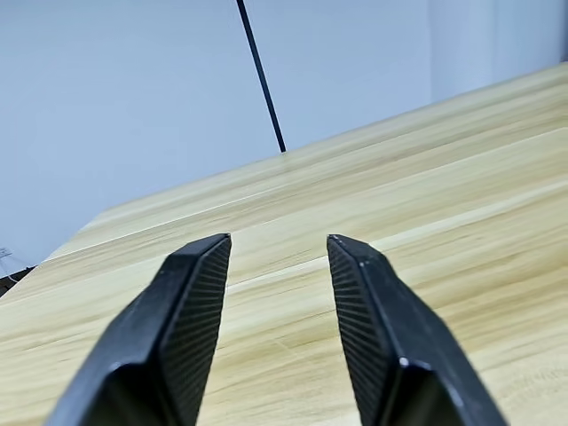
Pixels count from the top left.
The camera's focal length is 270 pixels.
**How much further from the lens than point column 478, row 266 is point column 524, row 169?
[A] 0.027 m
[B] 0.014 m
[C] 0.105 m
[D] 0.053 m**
C

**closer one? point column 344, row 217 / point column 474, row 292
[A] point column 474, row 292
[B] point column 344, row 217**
A

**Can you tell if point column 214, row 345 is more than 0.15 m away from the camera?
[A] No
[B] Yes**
A

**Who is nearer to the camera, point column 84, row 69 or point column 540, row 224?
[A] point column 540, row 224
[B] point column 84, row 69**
A

